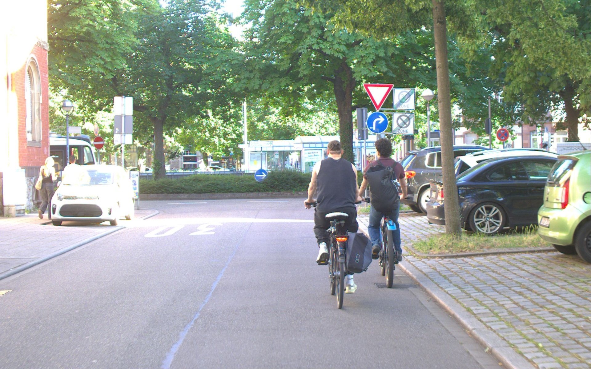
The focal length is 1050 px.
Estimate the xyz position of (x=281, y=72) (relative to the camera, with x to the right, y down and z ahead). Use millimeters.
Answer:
(-500, -4604, 44914)

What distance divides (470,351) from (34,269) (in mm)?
9054

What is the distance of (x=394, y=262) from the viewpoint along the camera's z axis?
41.5ft

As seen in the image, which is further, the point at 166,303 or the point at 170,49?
the point at 170,49

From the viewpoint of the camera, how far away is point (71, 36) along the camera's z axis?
39.6m

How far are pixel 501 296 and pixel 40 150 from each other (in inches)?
911

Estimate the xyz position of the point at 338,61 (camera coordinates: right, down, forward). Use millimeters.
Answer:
(1945, -5105, 45292)

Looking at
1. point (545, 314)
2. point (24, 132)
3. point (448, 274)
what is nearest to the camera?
point (545, 314)

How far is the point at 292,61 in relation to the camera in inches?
1853

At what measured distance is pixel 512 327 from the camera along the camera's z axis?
939 cm

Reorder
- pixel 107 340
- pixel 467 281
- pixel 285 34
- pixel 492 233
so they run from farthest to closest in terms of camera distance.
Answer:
pixel 285 34 > pixel 492 233 > pixel 467 281 > pixel 107 340

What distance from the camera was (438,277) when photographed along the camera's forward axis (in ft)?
43.9

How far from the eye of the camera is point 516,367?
7.80m

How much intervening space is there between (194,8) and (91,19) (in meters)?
6.25

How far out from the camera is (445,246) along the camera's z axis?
16.1 meters

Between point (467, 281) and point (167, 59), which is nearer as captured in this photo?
point (467, 281)

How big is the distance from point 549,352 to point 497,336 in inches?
37.7

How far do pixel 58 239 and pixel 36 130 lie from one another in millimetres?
11263

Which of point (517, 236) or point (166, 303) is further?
point (517, 236)

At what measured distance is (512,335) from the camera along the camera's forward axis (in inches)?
355

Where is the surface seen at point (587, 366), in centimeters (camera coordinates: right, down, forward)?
(209, 131, 750)

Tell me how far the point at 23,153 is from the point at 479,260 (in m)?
18.7

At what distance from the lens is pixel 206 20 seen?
46.3 m
